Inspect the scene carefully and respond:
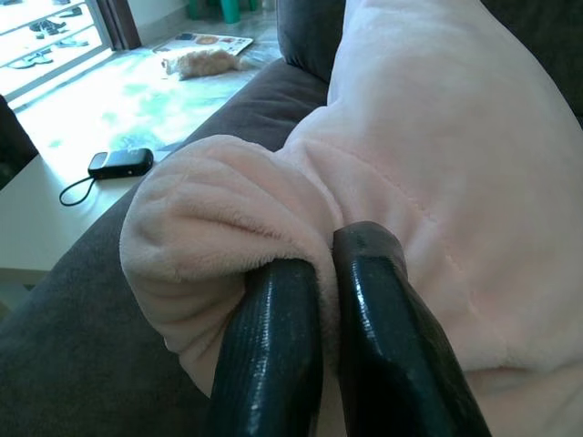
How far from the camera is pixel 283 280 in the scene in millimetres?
67

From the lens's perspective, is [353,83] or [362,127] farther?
[353,83]

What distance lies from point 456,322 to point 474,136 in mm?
74

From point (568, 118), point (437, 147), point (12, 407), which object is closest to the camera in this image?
point (437, 147)

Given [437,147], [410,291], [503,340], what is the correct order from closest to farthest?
[410,291], [503,340], [437,147]

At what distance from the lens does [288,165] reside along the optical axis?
94 millimetres

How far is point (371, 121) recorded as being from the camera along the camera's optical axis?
13.1 cm

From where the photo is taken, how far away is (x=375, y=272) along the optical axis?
2.73 inches

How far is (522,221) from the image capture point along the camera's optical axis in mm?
118

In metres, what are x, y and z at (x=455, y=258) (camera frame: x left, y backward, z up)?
(-0.045, -0.105, -0.012)

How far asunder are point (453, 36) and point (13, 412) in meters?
0.34

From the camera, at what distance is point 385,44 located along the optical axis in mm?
185

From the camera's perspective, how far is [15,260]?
0.64m

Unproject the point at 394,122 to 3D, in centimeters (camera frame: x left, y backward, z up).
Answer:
(-3.5, -13.2, 3.4)

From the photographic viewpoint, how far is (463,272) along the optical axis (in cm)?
10.3

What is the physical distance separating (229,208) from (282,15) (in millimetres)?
605

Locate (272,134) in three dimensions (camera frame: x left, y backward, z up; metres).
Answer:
(0.029, -0.467, 0.104)

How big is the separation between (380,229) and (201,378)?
0.210 ft

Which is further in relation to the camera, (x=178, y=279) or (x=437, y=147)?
(x=437, y=147)

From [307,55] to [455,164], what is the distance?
20.16 inches

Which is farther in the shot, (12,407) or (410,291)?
(12,407)

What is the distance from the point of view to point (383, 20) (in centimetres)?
21.7

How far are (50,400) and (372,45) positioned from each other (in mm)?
292
